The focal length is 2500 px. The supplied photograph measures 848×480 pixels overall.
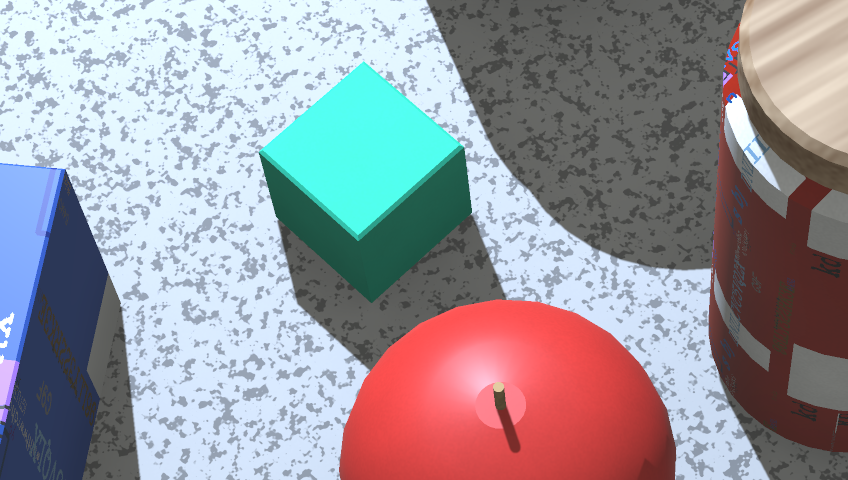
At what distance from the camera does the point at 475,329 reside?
584 millimetres

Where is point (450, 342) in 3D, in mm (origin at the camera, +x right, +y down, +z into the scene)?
(6, 24, 583)

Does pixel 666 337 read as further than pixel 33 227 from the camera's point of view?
Yes

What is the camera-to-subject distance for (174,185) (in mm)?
688

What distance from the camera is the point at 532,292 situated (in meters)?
0.665

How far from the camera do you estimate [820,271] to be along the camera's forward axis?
54.8cm

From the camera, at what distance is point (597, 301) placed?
0.662 metres

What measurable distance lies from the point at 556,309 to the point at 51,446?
0.130 m

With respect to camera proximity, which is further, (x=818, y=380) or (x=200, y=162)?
(x=200, y=162)

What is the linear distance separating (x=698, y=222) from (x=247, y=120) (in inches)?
5.06

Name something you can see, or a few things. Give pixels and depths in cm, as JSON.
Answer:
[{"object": "cube", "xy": [367, 181], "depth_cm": 64.1}]

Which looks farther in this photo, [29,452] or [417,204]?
[417,204]

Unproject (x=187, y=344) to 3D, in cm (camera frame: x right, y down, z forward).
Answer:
(-6.3, 2.8, 66.6)

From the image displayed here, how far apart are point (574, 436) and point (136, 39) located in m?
0.211

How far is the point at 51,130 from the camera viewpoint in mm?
699

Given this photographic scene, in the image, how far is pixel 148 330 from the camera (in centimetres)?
66.8

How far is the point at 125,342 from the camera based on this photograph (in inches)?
26.27

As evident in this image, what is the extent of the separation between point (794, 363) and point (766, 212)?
64 mm
